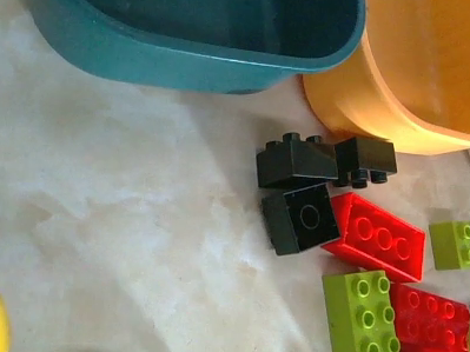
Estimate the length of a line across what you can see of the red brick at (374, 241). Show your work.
Real span ~ 3.6 cm
Endpoints: (363, 266), (389, 212)
Span in pixels = sqrt((389 - 363)**2 + (266 - 212)**2) = 60 px
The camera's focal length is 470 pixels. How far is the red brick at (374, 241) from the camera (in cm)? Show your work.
Depth = focal length * real span / span in pixels = 470 * 3.6 / 60 = 28.2 cm
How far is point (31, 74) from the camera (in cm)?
21.0
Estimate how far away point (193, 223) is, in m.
0.233
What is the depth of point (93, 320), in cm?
19.6
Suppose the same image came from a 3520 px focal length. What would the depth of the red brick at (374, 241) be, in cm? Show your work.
Depth = focal length * real span / span in pixels = 3520 * 3.6 / 60 = 211.2 cm
